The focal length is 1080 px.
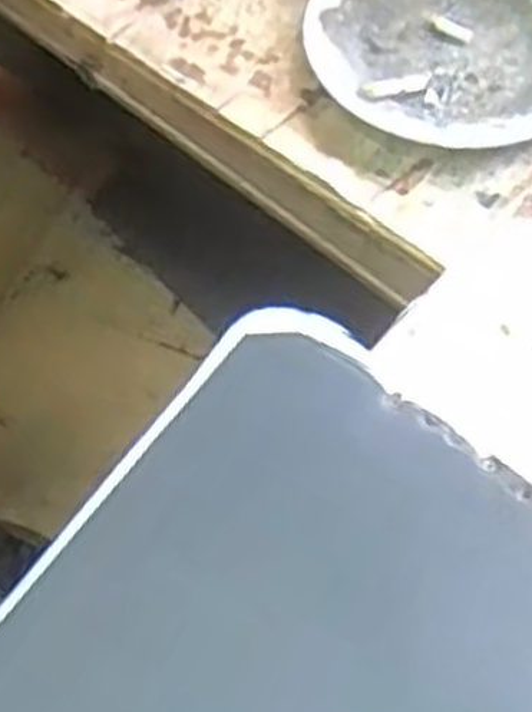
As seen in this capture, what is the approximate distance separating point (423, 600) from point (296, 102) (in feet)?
1.160

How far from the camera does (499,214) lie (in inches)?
25.67

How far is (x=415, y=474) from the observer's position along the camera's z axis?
54.6 centimetres

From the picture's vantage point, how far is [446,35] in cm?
73.8

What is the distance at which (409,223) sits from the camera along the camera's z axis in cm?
66.0

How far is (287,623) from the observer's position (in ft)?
1.667

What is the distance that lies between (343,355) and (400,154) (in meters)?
0.170

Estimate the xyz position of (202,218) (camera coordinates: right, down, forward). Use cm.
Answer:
(-8.8, -19.5, 156.0)

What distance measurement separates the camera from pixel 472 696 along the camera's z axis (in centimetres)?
49.2

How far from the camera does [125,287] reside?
1.564 metres

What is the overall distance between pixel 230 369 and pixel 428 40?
30.2 cm

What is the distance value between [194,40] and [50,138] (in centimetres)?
96.1

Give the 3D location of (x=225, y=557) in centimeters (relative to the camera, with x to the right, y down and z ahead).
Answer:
(-1.9, 9.7, 52.1)

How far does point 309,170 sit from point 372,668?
325 mm

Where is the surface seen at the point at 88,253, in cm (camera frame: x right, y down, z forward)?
(-25.6, -14.8, 159.0)

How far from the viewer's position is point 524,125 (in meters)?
0.676

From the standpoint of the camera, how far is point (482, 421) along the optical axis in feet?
1.871
